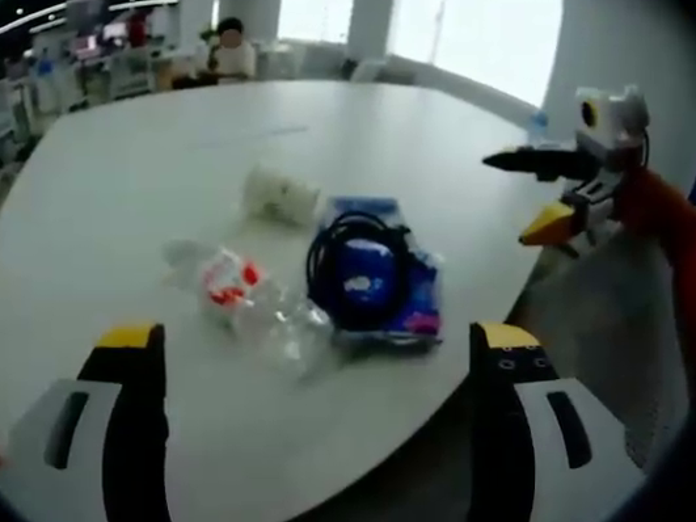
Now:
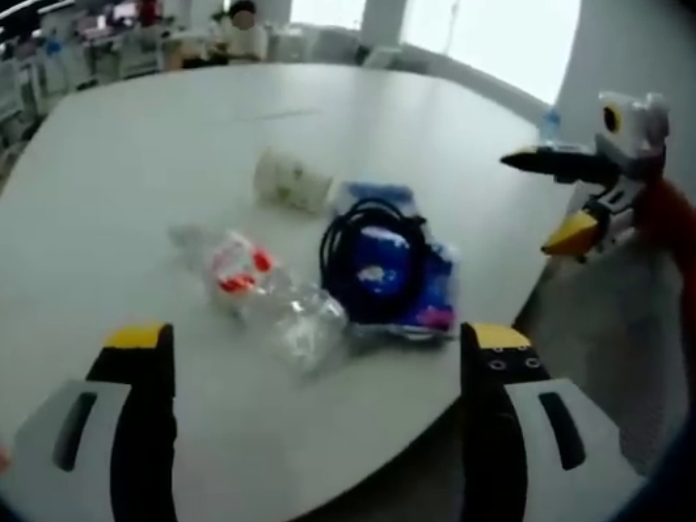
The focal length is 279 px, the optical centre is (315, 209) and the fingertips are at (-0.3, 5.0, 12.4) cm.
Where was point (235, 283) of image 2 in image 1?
[226, 296]
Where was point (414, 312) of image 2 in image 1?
[401, 318]
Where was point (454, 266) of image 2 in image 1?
[438, 273]
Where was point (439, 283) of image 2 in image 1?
[425, 290]
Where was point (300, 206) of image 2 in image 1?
[288, 220]
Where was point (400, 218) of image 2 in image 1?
[384, 229]
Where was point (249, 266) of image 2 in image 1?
[238, 280]
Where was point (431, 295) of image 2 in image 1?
[417, 301]
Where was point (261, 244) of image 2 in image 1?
[250, 258]
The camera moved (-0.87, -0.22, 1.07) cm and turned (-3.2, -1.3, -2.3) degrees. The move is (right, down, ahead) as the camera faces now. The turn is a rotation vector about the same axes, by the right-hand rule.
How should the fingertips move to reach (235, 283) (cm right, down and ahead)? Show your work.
In image 1: (226, 296)
Lens distortion: small
Without the rotation = (226, 296) rotated by (3.2, 1.3, 2.3) degrees = (231, 275)
Parallax in y = 275 - 283 = -8 px, too small to triangulate
Depth: about 18.9 cm
Right of the camera: about -5.7 cm
Down from the camera: about 5.3 cm
From the fingertips = (right, down, depth) - fingertips = (-5.7, 5.3, 18.9) - (-0.3, 5.0, 12.4) = (-5.4, 0.3, 6.5) cm
Would closing now pinch that exact spot? no
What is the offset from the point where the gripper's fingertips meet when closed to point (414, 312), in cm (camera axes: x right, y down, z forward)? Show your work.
In image 1: (401, 318)
Lens distortion: too large to triangulate
Depth: about 22.2 cm
Right of the camera: about 8.7 cm
Down from the camera: about 9.0 cm
From the fingertips = (right, down, depth) - fingertips = (8.7, 9.0, 22.2) - (-0.3, 5.0, 12.4) = (9.0, 4.0, 9.8) cm
Would closing now pinch that exact spot? no
